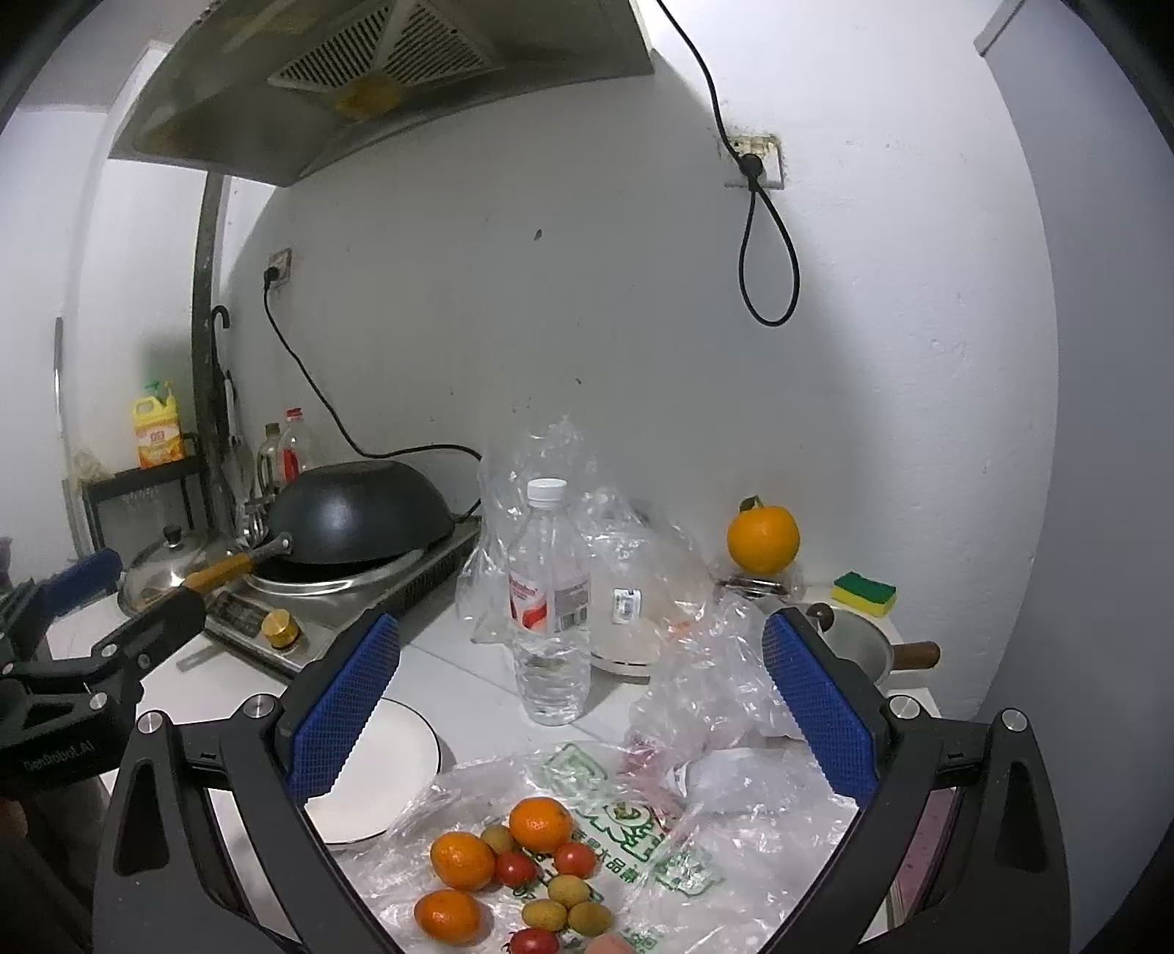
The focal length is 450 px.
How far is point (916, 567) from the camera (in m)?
0.552
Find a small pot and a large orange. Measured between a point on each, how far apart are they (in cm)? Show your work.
Small pot: pixel (858, 639), depth ≈ 37.1 cm
Large orange: pixel (763, 538), depth ≈ 51.6 cm
Offset in the image plane ≈ 10.6 cm
Depth offset = 51.6 - 37.1 = 14.5 cm
Distance = sqrt(offset in the image plane^2 + depth offset^2) = sqrt(10.6^2 + 14.5^2) = 18.0 cm
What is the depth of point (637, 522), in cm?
49.5
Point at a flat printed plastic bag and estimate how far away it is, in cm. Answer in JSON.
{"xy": [646, 845], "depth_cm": 24.0}
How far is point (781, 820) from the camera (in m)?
0.212
